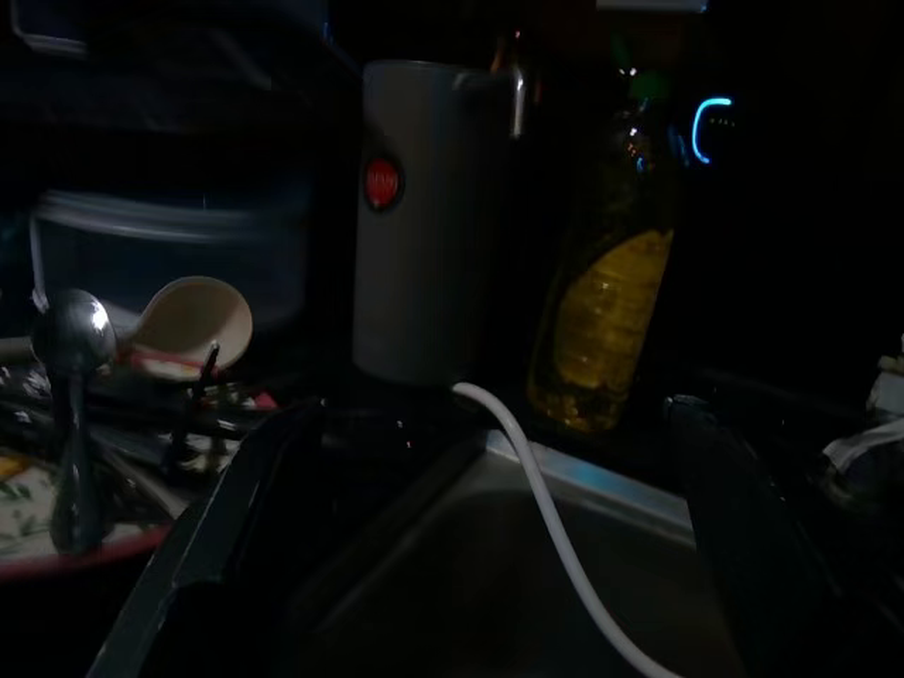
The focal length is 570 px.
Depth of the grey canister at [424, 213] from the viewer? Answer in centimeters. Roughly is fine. 42 centimeters
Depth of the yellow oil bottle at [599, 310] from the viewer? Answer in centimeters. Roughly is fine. 45 centimeters
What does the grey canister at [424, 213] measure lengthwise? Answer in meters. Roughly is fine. 0.24 meters
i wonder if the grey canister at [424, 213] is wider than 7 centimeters Yes
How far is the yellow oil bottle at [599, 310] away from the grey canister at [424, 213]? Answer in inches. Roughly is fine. 6 inches
